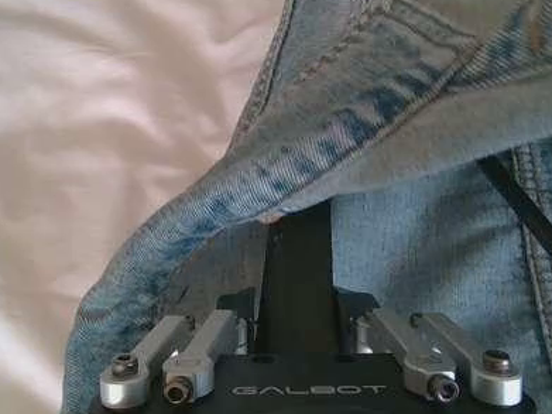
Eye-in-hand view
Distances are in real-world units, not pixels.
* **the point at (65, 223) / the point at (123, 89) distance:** 10.4 centimetres
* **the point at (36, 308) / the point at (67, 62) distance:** 18.6 centimetres
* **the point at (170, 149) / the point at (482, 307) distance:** 19.5 centimetres
